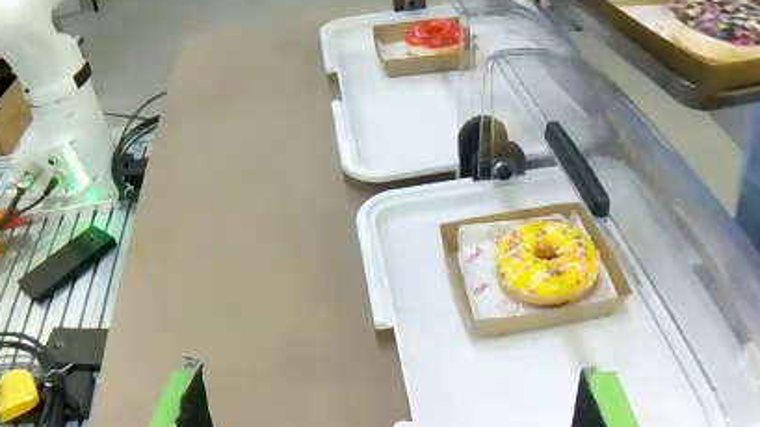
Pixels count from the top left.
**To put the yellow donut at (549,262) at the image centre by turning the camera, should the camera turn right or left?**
Right

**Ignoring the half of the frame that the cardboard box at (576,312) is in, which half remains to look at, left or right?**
Left

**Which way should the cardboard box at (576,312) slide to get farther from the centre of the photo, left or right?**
Right

